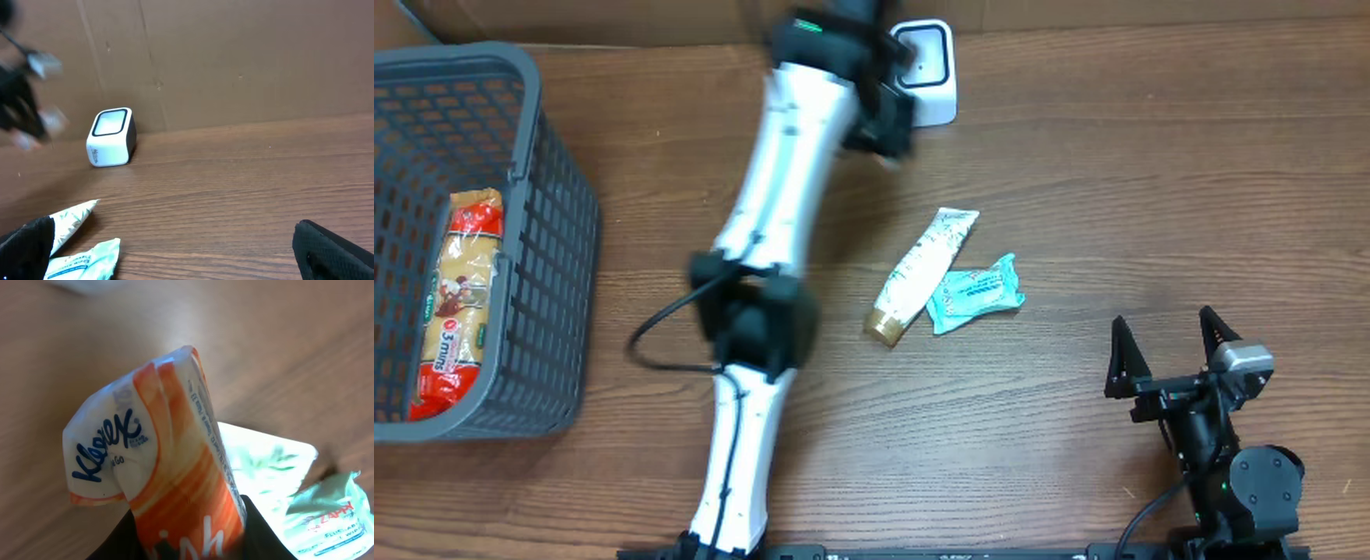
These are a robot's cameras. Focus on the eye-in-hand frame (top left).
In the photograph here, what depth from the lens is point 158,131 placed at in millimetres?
667

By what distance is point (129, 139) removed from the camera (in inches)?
21.61

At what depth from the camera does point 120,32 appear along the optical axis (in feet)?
1.883

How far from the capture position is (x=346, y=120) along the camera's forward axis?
0.568 m

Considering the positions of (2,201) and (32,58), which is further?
(2,201)

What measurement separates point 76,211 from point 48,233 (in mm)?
298

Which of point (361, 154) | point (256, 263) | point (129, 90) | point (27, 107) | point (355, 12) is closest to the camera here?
point (256, 263)

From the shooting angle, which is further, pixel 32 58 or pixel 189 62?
pixel 189 62

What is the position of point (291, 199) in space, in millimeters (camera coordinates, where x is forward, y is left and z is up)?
(370, -149, -86)

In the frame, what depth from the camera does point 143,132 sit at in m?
0.684

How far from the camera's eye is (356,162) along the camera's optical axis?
16.77 inches

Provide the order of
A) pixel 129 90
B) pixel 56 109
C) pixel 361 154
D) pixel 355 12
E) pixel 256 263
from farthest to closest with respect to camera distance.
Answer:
pixel 56 109, pixel 129 90, pixel 355 12, pixel 361 154, pixel 256 263

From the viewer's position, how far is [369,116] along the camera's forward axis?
1.858ft

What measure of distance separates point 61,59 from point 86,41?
0.090 m

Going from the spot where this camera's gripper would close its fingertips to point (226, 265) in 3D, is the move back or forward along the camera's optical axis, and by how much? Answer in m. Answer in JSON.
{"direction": "forward", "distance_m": 0.194}

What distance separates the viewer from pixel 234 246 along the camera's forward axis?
1.019 feet

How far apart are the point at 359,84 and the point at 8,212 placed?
2.450 ft

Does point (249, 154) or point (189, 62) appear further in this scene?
point (189, 62)

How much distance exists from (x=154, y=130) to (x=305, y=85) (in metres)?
0.377

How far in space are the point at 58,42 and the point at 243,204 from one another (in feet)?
1.868

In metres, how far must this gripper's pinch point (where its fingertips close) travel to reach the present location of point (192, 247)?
0.246

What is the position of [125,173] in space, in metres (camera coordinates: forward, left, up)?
(0.502, 0.123, -0.068)

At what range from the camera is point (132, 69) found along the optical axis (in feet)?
2.000

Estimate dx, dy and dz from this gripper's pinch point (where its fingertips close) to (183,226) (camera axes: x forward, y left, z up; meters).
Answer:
(0.257, 0.001, -0.086)

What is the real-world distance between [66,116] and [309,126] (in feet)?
2.039

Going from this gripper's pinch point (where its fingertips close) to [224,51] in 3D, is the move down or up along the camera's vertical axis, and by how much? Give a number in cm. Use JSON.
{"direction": "up", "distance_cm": 23.1}

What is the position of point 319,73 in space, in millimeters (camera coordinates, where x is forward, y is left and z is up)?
(559, -285, 144)
